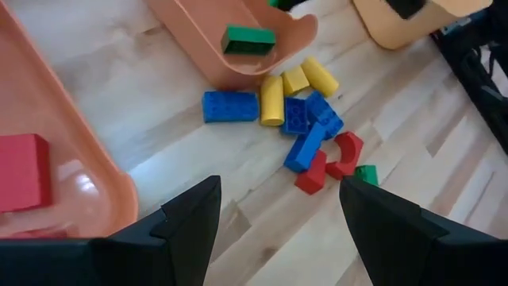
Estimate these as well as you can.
**Question:** If the left side of the image is trimmed away right up to the gripper, is the yellow block @ x=323, y=83 removed?
(A) yes
(B) no
**Answer:** B

**Question:** To make the yellow block @ x=323, y=83's bounding box enclose the blue block @ x=230, y=106 as well, do you extend it on the right or left side?
(A) right
(B) left
**Answer:** B

**Question:** From the camera's viewpoint, would 'go right of the red block @ x=25, y=177' be a good hint for finding the blue block @ x=230, y=106?
(A) no
(B) yes
**Answer:** B

**Question:** If a loop walks image rows from top to bottom, which of the red block @ x=25, y=177 or the yellow block @ x=323, y=83 does it hit first?
(A) the yellow block
(B) the red block
**Answer:** A

**Question:** If you pan a magnifier downward starting at the photo's top edge, which of the blue block @ x=230, y=106 or the red block @ x=25, y=177 does it pass over first?
(A) the blue block
(B) the red block
**Answer:** A

